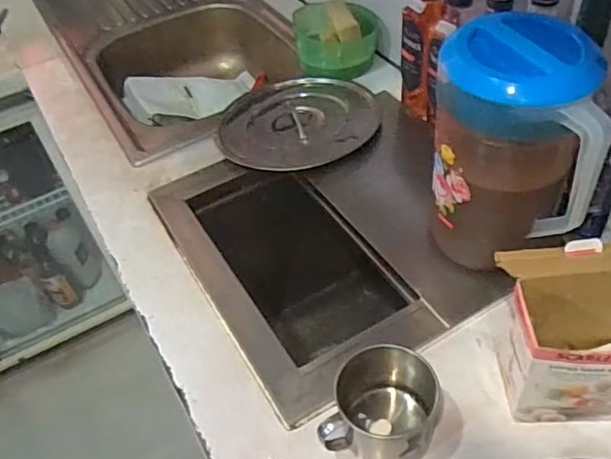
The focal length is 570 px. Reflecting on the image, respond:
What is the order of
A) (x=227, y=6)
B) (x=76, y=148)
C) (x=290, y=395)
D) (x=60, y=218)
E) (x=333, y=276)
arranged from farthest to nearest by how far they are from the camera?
1. (x=60, y=218)
2. (x=227, y=6)
3. (x=333, y=276)
4. (x=76, y=148)
5. (x=290, y=395)

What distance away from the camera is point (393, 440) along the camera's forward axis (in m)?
0.56

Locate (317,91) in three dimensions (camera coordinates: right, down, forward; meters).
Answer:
(0.021, -0.238, 0.987)

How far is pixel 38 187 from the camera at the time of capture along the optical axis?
65.76 inches

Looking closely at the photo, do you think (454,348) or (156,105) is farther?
(156,105)

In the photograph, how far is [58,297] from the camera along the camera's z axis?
1.77m

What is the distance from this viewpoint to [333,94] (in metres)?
0.98

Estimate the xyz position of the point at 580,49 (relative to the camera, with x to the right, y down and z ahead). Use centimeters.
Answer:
(26.1, -17.1, 53.3)

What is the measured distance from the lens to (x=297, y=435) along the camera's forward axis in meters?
0.59

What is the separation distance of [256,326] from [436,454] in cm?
24.3

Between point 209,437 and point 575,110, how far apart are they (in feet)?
1.57

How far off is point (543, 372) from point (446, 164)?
0.24 m

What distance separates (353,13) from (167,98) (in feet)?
1.43

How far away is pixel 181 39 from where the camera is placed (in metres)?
1.31

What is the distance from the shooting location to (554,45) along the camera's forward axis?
0.54 meters

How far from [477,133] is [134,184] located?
1.782 feet

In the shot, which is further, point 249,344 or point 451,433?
point 249,344

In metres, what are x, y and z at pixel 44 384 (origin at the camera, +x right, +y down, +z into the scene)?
(-0.809, 0.479, 1.794)

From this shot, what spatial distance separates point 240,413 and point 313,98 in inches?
22.51

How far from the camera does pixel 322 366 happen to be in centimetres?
62.2

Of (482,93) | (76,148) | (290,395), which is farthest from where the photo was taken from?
(76,148)

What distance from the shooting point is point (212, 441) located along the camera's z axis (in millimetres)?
594

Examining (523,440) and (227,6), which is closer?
(523,440)
